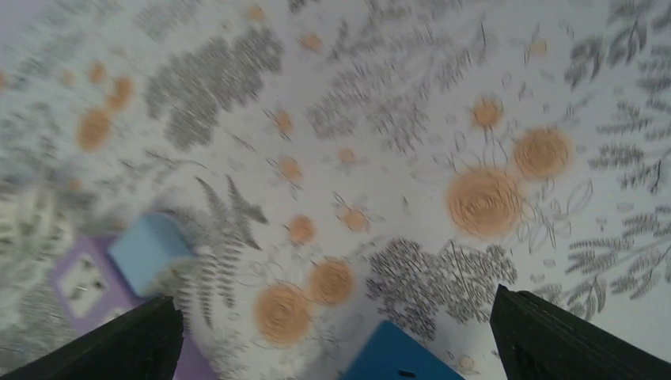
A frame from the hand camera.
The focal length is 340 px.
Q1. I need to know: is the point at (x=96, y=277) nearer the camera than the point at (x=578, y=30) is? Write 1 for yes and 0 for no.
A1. 0

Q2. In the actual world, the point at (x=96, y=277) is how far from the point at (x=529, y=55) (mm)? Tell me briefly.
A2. Just about 319 millimeters.

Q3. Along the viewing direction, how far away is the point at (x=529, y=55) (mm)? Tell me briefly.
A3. It's roughly 202 millimeters from the lens.

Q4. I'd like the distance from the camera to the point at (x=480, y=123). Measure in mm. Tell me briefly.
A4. It's about 205 millimeters away.

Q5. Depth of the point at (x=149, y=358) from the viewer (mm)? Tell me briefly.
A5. The depth is 85 millimeters.

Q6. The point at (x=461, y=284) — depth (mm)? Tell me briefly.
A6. The camera is 195 millimeters from the point at (x=461, y=284).

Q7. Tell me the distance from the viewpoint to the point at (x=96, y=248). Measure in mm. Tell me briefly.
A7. Close to 240 millimeters.

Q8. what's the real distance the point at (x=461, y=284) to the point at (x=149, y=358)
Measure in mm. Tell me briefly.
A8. ~163 millimeters

